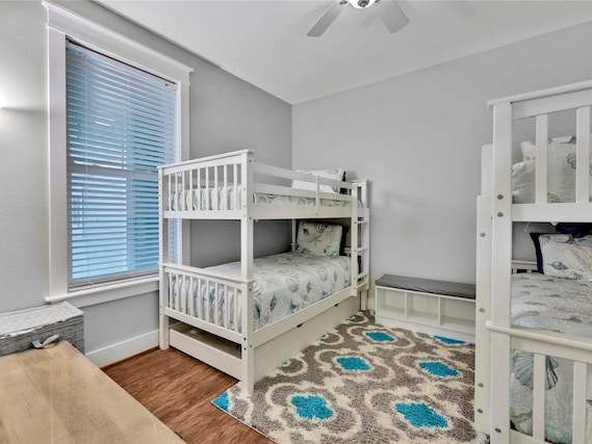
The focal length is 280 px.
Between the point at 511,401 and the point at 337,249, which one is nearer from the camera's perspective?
the point at 511,401

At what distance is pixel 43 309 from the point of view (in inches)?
63.2

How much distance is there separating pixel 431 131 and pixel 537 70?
2.85 ft

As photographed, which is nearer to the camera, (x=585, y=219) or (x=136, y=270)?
(x=585, y=219)

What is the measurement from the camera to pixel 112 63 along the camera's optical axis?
6.60 ft

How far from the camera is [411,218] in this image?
9.87 ft

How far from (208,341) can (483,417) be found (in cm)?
167

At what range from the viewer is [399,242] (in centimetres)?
308

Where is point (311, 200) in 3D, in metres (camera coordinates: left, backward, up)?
(-0.13, -2.40, 0.18)

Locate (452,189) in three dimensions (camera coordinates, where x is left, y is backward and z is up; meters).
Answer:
(-1.50, -2.80, 0.31)

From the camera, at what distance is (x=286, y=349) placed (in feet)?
6.68

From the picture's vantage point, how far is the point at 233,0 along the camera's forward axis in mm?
1907

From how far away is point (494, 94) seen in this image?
8.55 ft

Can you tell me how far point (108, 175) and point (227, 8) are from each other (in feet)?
4.81

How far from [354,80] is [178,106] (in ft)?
6.19

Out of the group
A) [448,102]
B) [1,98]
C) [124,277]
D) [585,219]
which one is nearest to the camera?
[585,219]

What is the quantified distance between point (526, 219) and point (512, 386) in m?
0.62

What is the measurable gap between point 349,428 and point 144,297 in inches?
66.9

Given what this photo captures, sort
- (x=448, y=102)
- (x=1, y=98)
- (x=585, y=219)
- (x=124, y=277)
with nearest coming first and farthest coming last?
(x=585, y=219)
(x=1, y=98)
(x=124, y=277)
(x=448, y=102)

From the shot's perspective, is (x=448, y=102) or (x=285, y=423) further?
(x=448, y=102)

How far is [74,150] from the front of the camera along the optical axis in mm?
1819

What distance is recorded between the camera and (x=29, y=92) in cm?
160

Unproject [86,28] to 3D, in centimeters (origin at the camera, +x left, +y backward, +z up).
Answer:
(142, -184, 131)
